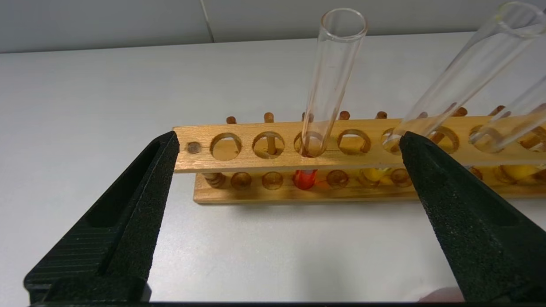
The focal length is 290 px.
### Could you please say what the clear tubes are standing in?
A wooden rack with round holes.

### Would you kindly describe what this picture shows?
Two dark gripper fingers are in front of a wooden rack on a white surface, with clear glass tubes standing in it, one with red at the bottom and others with yellow.

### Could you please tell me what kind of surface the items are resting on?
A plain white tabletop.

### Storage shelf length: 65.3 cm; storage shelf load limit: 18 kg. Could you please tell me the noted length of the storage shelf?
The storage shelf's noted length is 65.3 cm.

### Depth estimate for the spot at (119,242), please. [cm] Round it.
7 centimetres

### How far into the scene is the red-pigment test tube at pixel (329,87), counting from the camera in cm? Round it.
14 centimetres

